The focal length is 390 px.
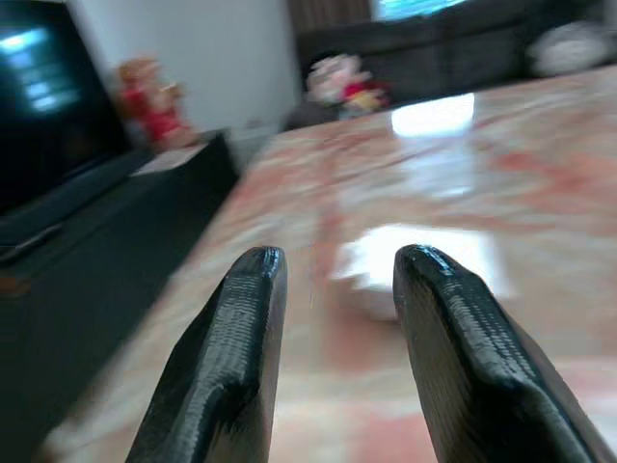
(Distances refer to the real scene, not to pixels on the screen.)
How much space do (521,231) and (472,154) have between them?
20.7 centimetres

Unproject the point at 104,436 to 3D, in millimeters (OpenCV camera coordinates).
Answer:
(-126, 129, 238)

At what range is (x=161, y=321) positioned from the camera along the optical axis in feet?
1.096

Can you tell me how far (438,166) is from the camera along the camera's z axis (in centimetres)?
50.6

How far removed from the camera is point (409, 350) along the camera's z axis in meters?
0.093

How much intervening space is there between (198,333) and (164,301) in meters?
0.327

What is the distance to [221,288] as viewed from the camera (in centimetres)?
7.3

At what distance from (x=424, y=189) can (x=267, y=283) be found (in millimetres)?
408

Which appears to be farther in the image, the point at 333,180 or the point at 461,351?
the point at 333,180

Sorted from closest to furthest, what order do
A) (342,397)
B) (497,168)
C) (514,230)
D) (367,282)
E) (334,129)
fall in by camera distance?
1. (342,397)
2. (367,282)
3. (514,230)
4. (497,168)
5. (334,129)

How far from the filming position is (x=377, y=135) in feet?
2.381

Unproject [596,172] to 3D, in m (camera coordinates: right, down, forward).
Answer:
(0.290, -0.055, 0.398)

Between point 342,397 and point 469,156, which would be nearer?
point 342,397

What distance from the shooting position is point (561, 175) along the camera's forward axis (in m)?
0.408

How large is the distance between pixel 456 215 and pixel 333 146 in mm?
390

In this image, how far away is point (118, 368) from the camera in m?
0.292

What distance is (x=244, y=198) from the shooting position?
1.906 feet

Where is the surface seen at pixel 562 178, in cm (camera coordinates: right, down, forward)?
(25.8, -4.8, 40.1)

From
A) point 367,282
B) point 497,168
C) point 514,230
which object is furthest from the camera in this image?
point 497,168

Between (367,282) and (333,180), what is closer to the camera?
(367,282)

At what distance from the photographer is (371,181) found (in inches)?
20.18

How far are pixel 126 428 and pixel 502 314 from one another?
0.251 metres

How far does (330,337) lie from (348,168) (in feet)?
1.159
